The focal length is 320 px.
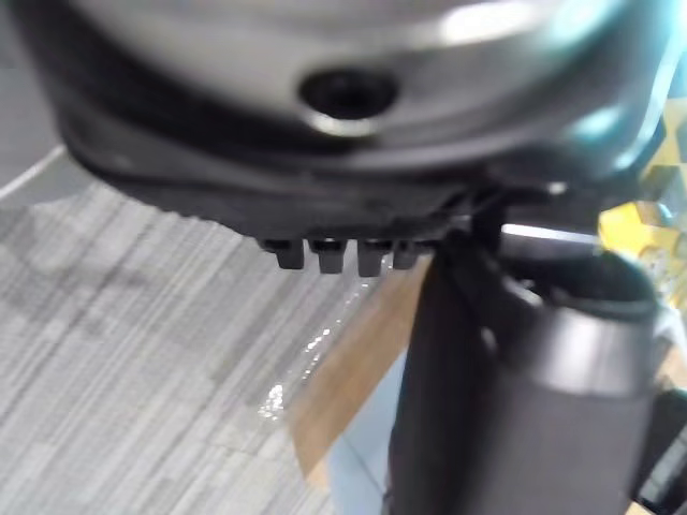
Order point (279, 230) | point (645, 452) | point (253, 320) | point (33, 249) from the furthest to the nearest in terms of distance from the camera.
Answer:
point (253, 320) > point (33, 249) > point (645, 452) > point (279, 230)

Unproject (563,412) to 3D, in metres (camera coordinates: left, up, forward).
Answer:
(-0.028, -0.019, 0.045)

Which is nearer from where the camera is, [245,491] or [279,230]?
[279,230]

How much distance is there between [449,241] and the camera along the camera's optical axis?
0.220 feet

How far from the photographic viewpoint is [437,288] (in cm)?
6.5

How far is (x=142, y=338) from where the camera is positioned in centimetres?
66.5

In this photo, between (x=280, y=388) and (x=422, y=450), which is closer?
(x=422, y=450)

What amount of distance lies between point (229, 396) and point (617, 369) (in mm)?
911

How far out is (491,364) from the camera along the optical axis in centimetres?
4.9

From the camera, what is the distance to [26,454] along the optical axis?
2.135ft

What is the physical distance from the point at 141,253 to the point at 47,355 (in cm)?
26.5

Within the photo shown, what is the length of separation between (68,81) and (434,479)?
0.086m

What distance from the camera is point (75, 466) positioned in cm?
71.1

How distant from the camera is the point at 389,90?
41mm

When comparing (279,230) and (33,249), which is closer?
(279,230)

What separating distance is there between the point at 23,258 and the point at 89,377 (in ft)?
0.877

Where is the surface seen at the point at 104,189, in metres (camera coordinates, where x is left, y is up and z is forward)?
(0.431, 0.146, 0.539)

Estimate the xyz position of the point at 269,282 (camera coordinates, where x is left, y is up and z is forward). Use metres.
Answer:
(0.207, -0.017, 0.741)

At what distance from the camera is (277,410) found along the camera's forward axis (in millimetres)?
916

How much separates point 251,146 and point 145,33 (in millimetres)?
16

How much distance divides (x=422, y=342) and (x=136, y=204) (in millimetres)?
661

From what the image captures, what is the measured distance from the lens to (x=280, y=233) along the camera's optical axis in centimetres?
8.5

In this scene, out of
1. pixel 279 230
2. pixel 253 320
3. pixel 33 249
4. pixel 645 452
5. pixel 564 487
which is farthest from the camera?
pixel 253 320
